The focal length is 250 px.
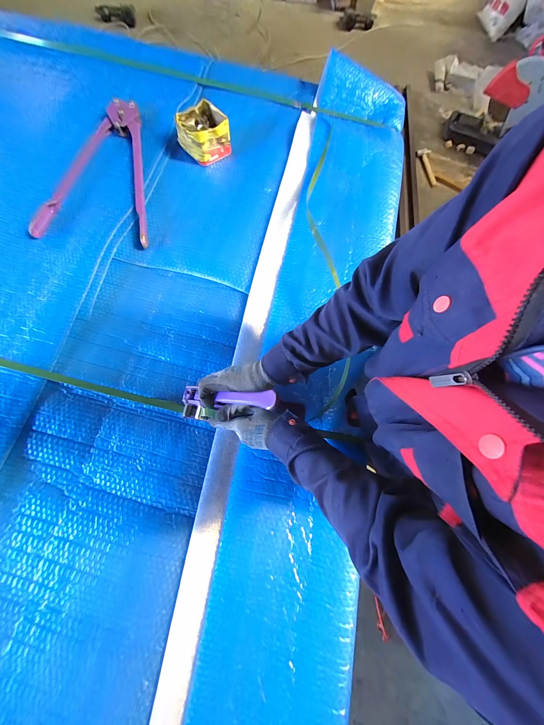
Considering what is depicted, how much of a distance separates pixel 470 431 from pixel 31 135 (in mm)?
1282

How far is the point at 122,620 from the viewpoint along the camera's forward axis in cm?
42.7

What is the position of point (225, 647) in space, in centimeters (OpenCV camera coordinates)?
(-7.8, 47.9, 42.4)

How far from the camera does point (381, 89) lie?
803 millimetres

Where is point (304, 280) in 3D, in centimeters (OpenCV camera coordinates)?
(7.9, -20.0, 61.4)

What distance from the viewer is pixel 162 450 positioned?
51.4 cm

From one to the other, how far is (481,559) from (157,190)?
0.942 metres

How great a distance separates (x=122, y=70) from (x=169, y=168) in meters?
0.515

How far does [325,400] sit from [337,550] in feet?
0.897

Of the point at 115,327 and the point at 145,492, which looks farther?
the point at 115,327

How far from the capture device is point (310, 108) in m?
0.804

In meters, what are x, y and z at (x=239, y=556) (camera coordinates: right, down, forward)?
(-0.060, 0.357, 0.463)

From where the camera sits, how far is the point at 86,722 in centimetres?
38.5

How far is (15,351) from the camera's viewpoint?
546 mm

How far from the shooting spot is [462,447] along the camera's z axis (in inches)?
7.21

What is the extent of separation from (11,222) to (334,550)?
104.2 cm

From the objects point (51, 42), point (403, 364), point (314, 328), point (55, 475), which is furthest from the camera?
point (51, 42)

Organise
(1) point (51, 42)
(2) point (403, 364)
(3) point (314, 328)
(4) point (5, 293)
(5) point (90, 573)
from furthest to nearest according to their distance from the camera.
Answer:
(1) point (51, 42) > (4) point (5, 293) > (5) point (90, 573) > (3) point (314, 328) > (2) point (403, 364)

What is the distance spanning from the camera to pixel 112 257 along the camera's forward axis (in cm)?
62.4

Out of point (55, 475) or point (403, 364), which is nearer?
point (403, 364)

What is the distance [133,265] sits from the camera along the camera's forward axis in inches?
25.36

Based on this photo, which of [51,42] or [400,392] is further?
[51,42]

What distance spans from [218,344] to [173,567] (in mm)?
431
